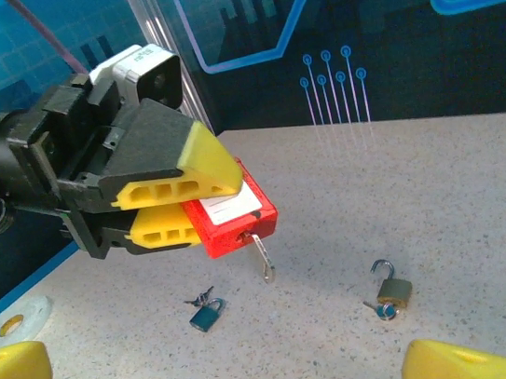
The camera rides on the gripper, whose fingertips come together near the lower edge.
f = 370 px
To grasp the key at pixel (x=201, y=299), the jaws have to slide left.
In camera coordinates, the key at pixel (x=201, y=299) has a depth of 437 millimeters.
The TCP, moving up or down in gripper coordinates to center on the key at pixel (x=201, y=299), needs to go 200 millimeters down.
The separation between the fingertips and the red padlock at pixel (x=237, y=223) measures 93 millimeters.
